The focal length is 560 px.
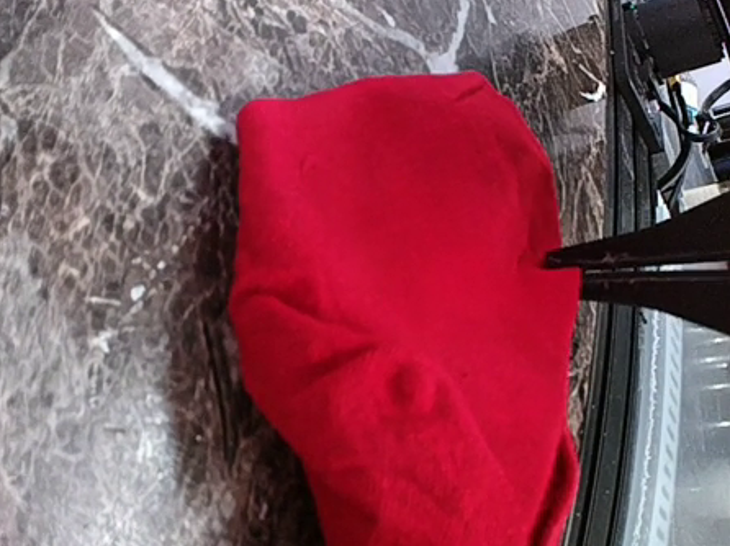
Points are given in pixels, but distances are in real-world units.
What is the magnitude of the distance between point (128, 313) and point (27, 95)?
0.035 m

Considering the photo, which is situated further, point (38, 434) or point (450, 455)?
point (450, 455)

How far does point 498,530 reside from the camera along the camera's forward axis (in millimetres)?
84

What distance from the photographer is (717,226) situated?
117 millimetres

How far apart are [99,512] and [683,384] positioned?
321 mm

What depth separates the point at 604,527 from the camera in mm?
183

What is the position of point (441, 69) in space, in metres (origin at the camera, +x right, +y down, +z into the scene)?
(0.022, -0.059, 0.154)

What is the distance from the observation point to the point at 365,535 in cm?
8.0

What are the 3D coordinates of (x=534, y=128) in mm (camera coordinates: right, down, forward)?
(61, -53, 194)

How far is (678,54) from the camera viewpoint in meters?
0.340

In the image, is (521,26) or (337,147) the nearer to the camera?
(337,147)

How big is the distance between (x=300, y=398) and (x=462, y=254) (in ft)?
0.184

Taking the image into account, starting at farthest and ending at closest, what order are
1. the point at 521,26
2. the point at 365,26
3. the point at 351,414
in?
1. the point at 521,26
2. the point at 365,26
3. the point at 351,414

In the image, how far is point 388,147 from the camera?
0.118 metres

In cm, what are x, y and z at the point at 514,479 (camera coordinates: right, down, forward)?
(2.8, 3.8, 9.7)

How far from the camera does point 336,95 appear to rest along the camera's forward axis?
11.2 cm

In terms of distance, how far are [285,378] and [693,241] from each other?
10.3cm

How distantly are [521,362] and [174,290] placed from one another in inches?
2.98

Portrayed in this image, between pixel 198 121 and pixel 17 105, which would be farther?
pixel 198 121

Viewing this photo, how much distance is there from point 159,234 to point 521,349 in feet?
0.265

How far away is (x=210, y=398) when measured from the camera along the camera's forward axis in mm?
82

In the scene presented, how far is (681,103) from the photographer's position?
395mm

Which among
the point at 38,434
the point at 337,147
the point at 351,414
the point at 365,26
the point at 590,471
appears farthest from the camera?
the point at 590,471
